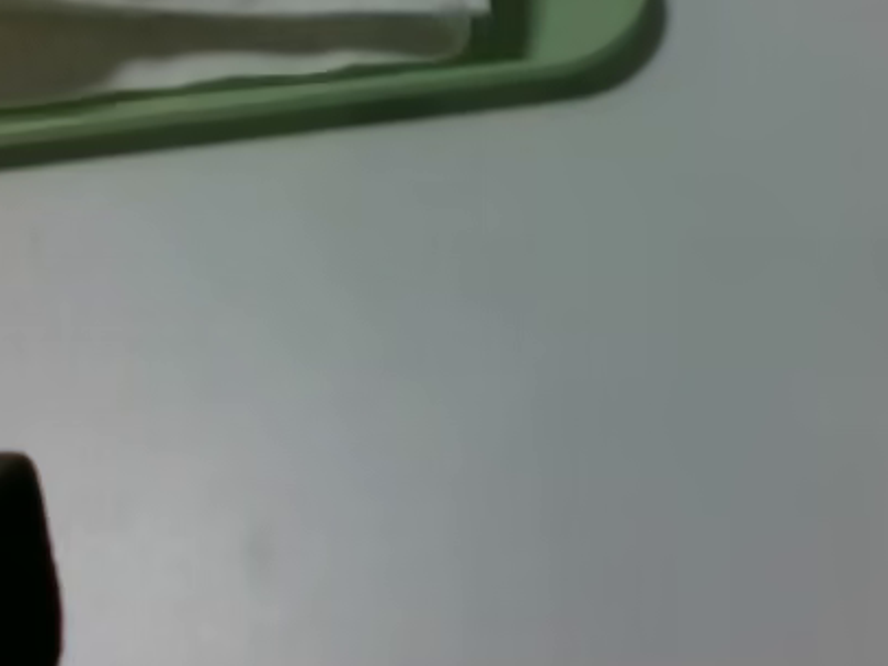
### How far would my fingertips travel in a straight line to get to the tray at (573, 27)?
Approx. 29.5cm

